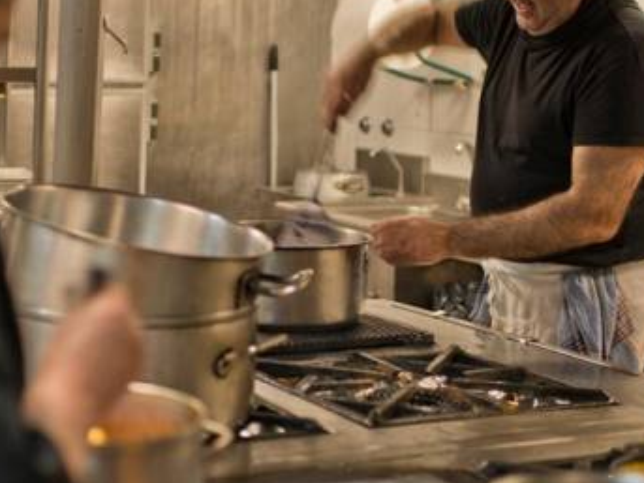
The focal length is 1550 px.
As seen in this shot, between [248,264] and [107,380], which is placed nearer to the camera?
[107,380]

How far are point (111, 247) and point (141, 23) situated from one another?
434 centimetres

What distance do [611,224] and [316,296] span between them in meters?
0.72

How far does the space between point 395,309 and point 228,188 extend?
3300 millimetres

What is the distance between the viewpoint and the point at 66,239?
193 cm

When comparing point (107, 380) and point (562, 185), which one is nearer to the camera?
point (107, 380)

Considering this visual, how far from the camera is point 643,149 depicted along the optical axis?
3.31m

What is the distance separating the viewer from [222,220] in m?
2.37

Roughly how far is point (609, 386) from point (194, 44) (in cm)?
406

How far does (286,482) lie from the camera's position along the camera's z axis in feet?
6.66

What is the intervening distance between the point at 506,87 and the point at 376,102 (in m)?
2.77

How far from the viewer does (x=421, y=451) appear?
2209 mm

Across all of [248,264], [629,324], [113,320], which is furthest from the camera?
[629,324]

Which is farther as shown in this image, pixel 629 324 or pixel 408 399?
pixel 629 324

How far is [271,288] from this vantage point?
2.15 m

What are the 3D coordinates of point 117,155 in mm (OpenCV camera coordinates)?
(-805, -340, 6099)

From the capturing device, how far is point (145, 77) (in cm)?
610

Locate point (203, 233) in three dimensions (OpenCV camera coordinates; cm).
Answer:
(-18, -1, 238)

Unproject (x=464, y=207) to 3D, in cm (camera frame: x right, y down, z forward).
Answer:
(51, -12, 564)

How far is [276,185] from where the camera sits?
6.73 metres

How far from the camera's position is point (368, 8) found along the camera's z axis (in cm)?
605

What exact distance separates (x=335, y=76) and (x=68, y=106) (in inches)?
42.2

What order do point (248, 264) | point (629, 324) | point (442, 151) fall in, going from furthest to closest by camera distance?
point (442, 151) > point (629, 324) > point (248, 264)
